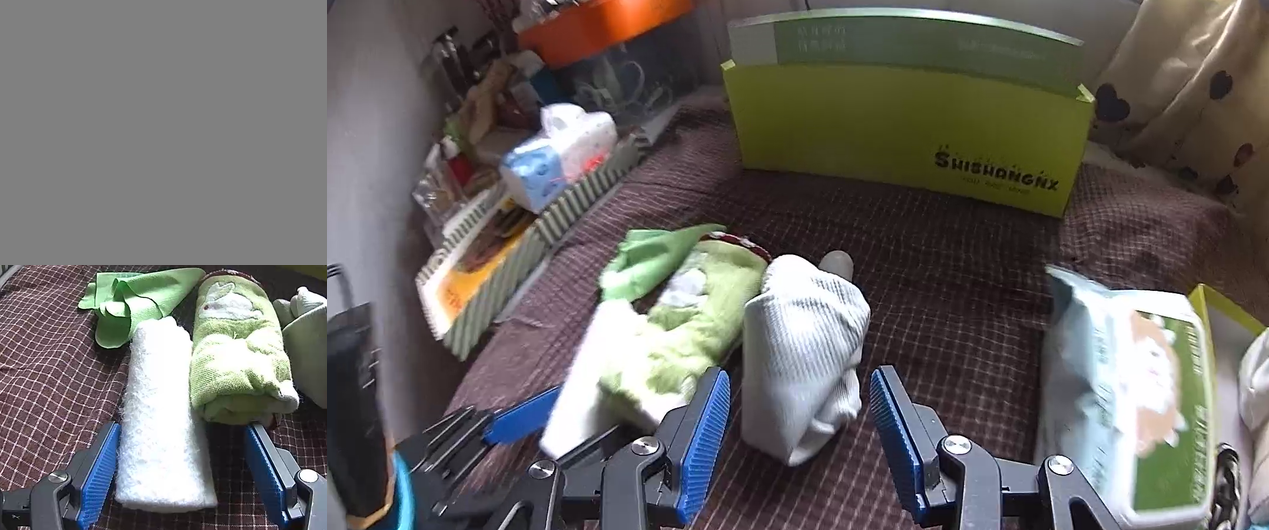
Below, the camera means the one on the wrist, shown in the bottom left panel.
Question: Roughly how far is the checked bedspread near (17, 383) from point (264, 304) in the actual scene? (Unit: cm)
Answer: 16.7 centimetres.

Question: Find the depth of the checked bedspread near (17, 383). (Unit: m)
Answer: 0.135 metres.

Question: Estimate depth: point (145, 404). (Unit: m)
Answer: 0.120 metres.

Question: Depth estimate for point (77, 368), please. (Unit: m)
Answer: 0.147 metres.

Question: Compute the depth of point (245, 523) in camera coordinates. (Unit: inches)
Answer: 4.6 inches.

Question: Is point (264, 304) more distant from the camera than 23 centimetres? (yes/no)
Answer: No.

